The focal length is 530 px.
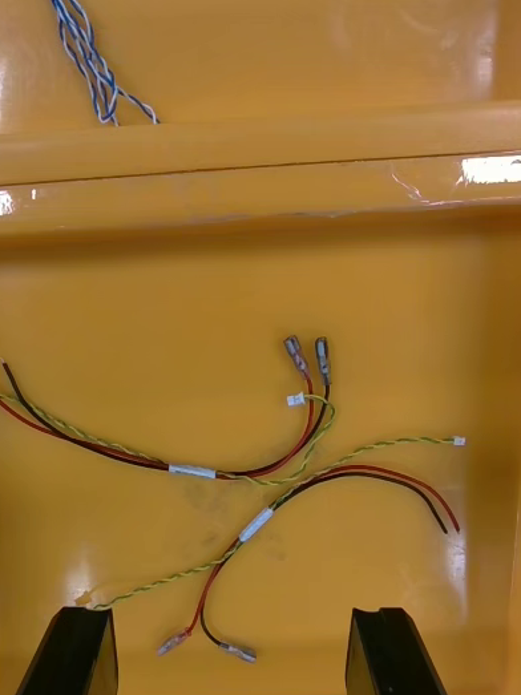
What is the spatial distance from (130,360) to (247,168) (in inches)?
4.54

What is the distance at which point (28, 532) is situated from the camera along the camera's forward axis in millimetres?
266

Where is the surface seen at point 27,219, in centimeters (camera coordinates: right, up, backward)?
(-7.7, 4.2, -17.1)

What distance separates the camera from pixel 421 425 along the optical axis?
26.4 centimetres

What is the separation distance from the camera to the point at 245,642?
0.288 meters

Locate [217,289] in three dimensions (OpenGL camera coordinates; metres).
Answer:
(-0.020, 0.027, -0.243)

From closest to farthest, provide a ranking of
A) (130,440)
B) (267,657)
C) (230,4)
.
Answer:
(230,4) < (130,440) < (267,657)

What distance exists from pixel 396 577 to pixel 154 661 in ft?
0.474

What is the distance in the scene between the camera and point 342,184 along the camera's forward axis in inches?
6.87

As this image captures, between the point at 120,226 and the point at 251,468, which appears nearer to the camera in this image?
the point at 120,226

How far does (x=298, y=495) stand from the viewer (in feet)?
0.881

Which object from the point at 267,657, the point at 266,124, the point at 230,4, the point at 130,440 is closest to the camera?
the point at 266,124

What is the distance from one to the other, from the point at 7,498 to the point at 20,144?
18.0cm

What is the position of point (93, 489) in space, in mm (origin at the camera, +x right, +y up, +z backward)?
(-85, -73, -262)

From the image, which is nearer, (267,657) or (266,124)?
(266,124)

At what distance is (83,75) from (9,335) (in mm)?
120

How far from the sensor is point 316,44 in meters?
0.224

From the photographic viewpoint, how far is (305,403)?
0.257m

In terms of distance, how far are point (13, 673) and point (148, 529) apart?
0.412ft

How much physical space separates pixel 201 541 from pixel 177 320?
4.65 inches

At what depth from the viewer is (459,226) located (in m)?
0.243

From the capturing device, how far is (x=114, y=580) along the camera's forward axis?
0.274 metres

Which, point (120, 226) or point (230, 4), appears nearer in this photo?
point (120, 226)
